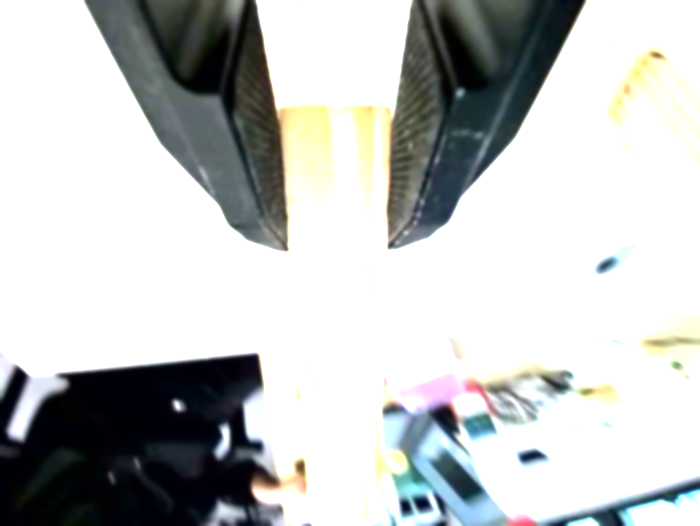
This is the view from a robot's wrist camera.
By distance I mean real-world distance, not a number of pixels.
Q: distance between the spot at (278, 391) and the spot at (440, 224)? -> My estimate is 45.5 cm.
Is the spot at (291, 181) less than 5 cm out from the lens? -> No
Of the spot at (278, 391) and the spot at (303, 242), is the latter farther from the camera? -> No
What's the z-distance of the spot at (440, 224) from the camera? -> That's 7.5 cm.
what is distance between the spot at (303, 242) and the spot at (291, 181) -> Around 1.7 cm, point to point.
